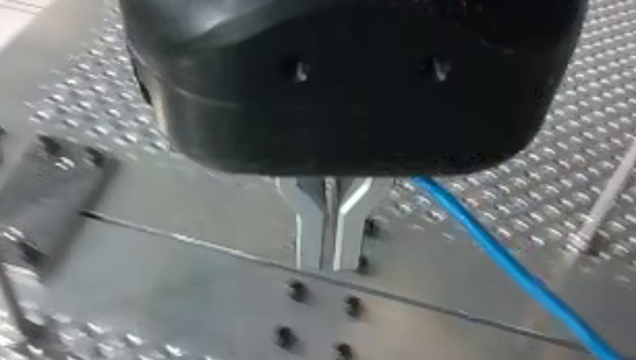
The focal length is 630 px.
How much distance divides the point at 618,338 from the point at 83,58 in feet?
1.29

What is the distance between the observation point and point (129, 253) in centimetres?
33.8

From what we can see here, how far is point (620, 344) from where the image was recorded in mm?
339

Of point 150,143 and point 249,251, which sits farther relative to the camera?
point 150,143

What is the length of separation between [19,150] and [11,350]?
0.14 meters

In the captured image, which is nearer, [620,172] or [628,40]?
[620,172]

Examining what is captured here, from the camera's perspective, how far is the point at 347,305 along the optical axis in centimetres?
32.9

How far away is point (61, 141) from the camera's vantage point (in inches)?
15.28

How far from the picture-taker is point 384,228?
1.242 feet

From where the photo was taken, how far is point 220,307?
1.053 ft

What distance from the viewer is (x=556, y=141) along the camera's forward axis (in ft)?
1.53

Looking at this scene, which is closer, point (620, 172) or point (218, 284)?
point (218, 284)

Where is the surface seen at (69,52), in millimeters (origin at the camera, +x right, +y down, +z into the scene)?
(-184, -94, 465)

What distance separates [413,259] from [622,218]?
5.89 inches

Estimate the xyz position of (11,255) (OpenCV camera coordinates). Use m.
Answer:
(-0.160, 0.039, 0.321)

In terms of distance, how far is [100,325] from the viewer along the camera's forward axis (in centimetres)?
30.3

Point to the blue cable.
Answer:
(545, 296)

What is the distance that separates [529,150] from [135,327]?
296 millimetres
